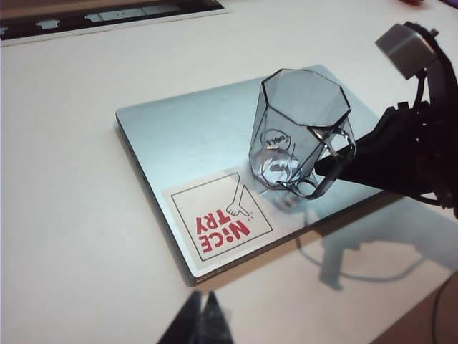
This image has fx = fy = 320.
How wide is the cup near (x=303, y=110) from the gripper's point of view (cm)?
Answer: 9.2
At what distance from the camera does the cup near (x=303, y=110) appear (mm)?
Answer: 313
